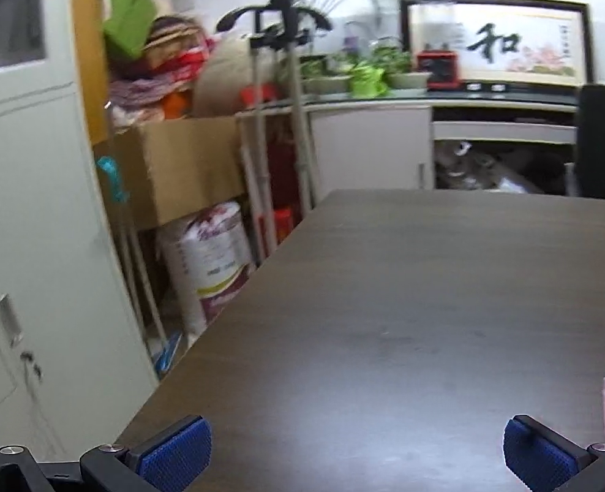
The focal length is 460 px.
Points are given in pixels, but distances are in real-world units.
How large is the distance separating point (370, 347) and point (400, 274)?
0.352 feet

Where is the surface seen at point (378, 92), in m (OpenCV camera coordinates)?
(0.256, -0.549, 1.549)

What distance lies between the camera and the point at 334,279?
0.38 m

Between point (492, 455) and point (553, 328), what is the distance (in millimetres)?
126

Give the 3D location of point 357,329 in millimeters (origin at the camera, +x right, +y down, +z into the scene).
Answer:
(37, 56, 304)

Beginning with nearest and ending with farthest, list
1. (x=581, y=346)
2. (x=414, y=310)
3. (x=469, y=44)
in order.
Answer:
1. (x=581, y=346)
2. (x=414, y=310)
3. (x=469, y=44)

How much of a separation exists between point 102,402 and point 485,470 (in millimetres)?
1110

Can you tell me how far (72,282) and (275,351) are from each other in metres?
0.89

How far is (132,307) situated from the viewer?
52.39 inches

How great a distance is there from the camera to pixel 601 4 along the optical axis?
1.54 meters

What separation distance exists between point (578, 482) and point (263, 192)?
5.138 feet

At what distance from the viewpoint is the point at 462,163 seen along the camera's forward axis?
1.53m

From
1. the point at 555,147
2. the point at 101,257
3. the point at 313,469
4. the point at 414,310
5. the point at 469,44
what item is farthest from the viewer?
the point at 469,44

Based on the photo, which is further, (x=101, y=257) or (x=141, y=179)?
(x=141, y=179)

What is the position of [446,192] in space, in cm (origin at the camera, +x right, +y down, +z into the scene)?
(18.8, -7.4, 58.3)

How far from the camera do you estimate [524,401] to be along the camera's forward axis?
213mm

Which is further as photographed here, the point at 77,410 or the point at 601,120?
the point at 601,120

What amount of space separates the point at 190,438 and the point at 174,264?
5.066ft

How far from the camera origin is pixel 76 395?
38.50 inches

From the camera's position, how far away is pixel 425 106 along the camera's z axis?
1.44 m

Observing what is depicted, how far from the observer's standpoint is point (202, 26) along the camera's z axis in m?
2.07

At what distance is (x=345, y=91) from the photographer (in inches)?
63.35

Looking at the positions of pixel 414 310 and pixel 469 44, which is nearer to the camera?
pixel 414 310
